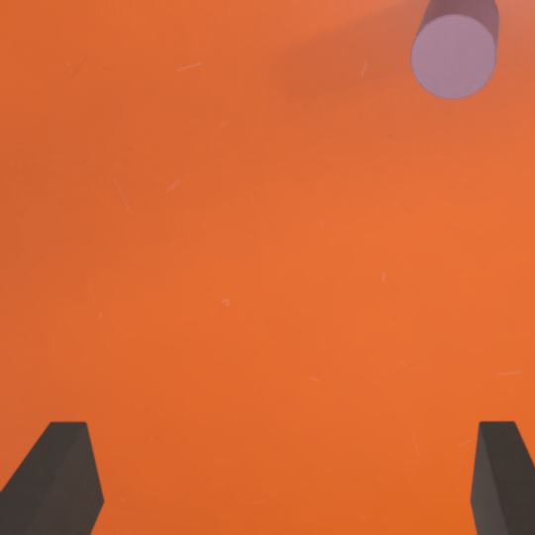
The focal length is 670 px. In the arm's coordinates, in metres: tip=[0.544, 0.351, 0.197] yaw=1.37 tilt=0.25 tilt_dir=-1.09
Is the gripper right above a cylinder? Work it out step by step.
Cylinder: at (456, 47)
Where the gripper would land: (418, 68)
Error right in the picture ≈ 0.014 m
Error up in the picture ≈ 0.009 m
Picture right, in the arm's axes = (cos(yaw), sin(yaw)) = (cos(1.37), sin(1.37)) = (0.199, 0.980)
Picture up, in the arm's axes = (-sin(yaw), cos(yaw)) = (-0.980, 0.199)
Move = error right · picture right + error up · picture up = 0.014 · (0.199, 0.980) + 0.009 · (-0.980, 0.199) = (-0.006, 0.016) m
Goal = tip + move = (0.544, 0.351) + (-0.006, 0.016) = (0.538, 0.367) m
Length of the move = √((-0.006)² + 0.016²) = 0.017 m
Lined up (within 0.02 m)? 0.017 < 0.02, so yes
